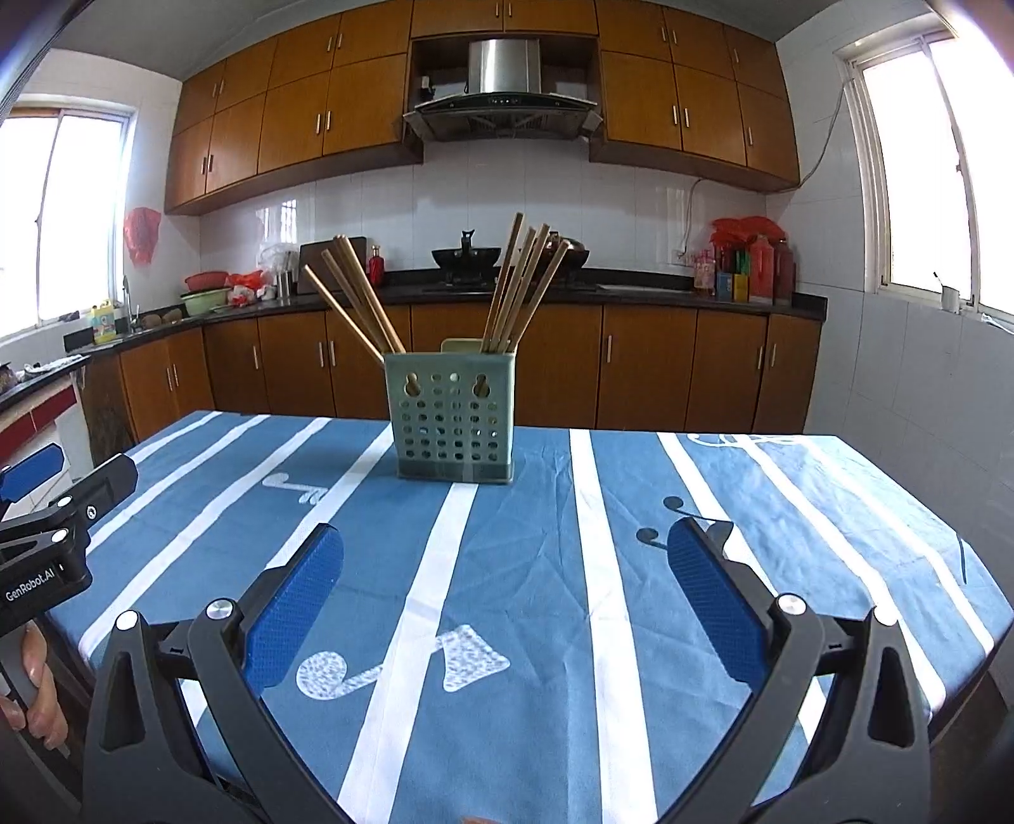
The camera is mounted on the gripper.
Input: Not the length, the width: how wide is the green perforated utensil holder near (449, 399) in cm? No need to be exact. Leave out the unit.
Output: 13
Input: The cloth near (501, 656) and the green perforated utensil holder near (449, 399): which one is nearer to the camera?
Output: cloth
